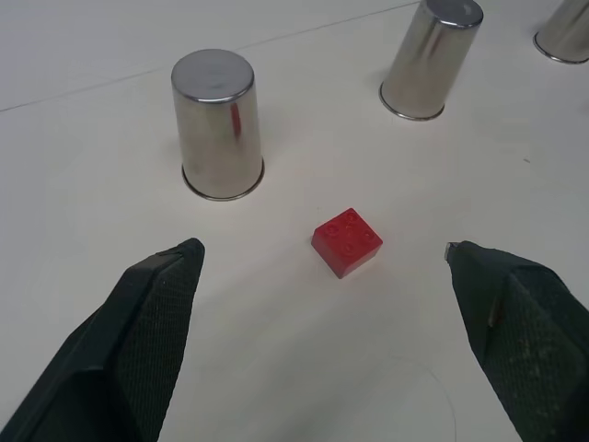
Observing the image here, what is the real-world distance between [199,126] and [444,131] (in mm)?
207

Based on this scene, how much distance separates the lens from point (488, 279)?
0.255 ft

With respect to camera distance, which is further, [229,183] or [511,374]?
[229,183]

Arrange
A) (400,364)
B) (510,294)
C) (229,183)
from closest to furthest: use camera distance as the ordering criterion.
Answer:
(510,294) → (400,364) → (229,183)

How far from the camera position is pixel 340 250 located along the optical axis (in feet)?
0.716

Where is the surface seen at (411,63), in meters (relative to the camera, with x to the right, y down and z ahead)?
(0.091, -0.124, 0.280)

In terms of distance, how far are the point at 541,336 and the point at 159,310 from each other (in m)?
0.070

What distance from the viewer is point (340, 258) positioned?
0.708 feet

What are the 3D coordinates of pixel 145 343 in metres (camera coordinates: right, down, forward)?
(-0.027, 0.022, 0.065)

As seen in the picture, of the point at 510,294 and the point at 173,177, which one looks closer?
the point at 510,294

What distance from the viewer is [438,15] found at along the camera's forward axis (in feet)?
0.818

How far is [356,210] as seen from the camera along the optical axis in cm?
25.7

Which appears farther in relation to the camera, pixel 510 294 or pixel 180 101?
pixel 180 101

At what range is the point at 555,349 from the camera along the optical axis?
6.0cm

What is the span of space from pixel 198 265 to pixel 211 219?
151mm

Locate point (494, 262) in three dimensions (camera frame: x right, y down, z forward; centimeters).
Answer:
(4.3, 0.9, 7.8)

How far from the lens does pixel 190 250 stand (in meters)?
0.094

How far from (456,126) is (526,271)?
0.889 ft

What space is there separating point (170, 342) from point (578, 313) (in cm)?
7.7

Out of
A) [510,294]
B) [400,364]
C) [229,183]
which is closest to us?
[510,294]

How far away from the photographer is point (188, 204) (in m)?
0.251

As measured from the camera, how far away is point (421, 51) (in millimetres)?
268
